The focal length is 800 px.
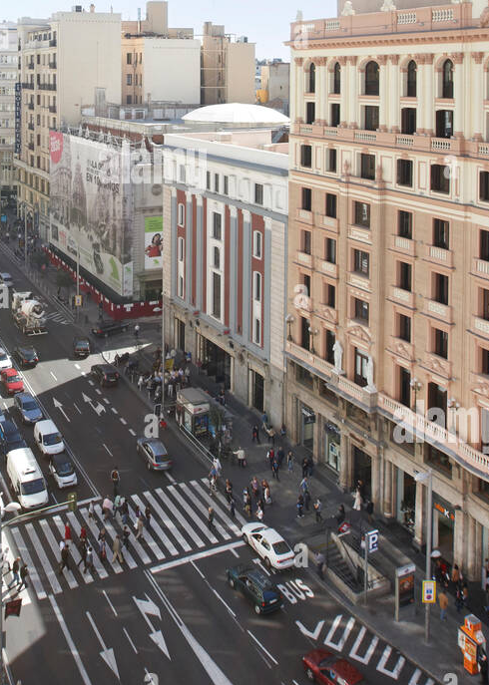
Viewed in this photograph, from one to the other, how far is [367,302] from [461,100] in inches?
430

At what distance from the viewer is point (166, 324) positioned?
203 ft

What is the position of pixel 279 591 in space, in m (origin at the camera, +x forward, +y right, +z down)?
(34.86, 1.30, 9.96)

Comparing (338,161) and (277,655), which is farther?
(338,161)

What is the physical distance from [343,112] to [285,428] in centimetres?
1868

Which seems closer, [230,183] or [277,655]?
[277,655]

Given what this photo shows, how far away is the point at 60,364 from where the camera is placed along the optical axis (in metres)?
59.0

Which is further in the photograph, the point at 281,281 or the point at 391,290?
the point at 281,281

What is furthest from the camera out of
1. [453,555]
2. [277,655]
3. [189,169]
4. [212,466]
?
[189,169]

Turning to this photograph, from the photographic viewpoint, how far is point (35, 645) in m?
30.5

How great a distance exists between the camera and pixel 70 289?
77900 millimetres

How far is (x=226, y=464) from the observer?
4536cm

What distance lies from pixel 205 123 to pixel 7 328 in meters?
24.2

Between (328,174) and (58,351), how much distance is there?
29296 mm

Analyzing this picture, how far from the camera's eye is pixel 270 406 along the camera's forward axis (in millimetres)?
49604

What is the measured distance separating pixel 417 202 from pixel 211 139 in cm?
2470

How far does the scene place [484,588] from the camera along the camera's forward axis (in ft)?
117

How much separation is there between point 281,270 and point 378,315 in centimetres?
916

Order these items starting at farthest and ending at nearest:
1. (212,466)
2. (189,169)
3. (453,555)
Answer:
(189,169)
(212,466)
(453,555)

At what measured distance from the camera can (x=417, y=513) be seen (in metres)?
38.5

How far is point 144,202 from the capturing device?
217 ft

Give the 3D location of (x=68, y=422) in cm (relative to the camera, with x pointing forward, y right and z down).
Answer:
(4893, -1076, 479)

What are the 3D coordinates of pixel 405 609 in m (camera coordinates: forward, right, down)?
(34.74, 6.23, 10.39)
